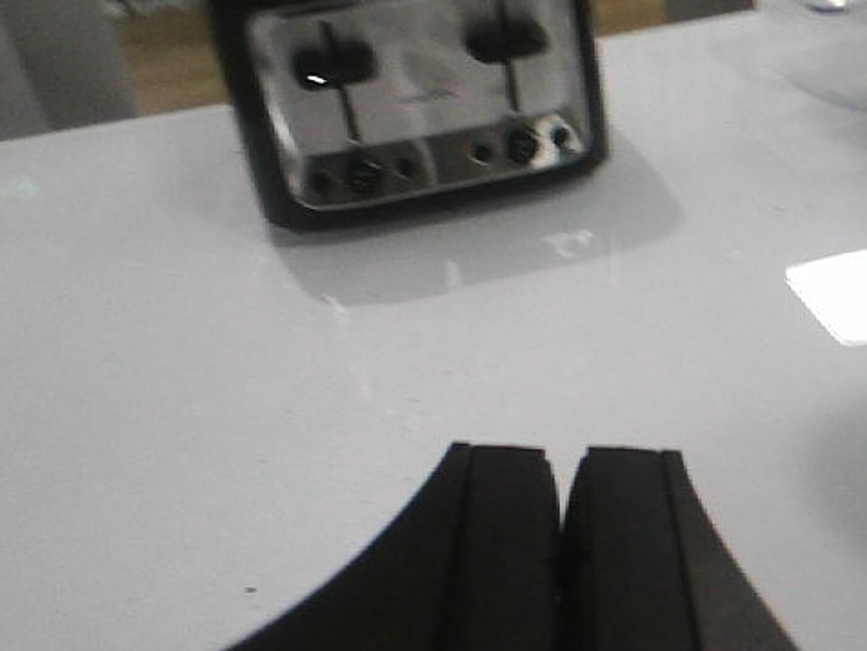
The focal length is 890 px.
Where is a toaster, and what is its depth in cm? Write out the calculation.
Pixel: (404, 68)
Edges: (224, 78), (593, 29)
Span in pixels = sqrt((593 - 224)^2 + (78 - 29)^2) = 372 px
Real span ≈ 24.7 cm
Distance from the camera = focal length * real span / span in pixels = 890 * 24.7 / 372 = 59.1 cm
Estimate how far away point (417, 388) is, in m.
0.509
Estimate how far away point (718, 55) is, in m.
0.891
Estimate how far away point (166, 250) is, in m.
0.661
